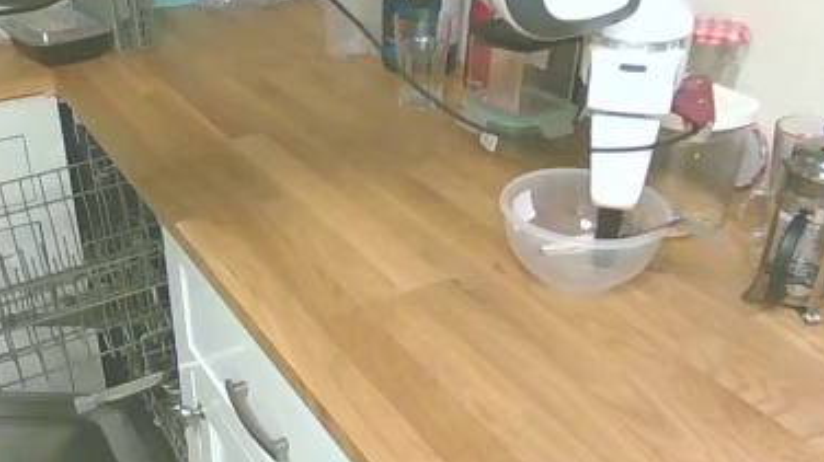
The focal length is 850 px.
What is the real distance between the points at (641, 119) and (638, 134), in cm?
1.3
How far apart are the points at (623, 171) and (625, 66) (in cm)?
8.4
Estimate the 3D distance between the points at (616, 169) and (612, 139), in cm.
2.5
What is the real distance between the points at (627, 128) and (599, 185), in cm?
5.0
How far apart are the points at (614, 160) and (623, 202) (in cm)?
3.7
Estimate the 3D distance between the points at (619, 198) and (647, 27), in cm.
13.6
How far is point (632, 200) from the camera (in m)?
0.683
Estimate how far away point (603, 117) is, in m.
0.674
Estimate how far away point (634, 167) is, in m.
0.670
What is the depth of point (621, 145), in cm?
66.8
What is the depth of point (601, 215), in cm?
75.9
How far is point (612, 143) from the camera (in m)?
0.670
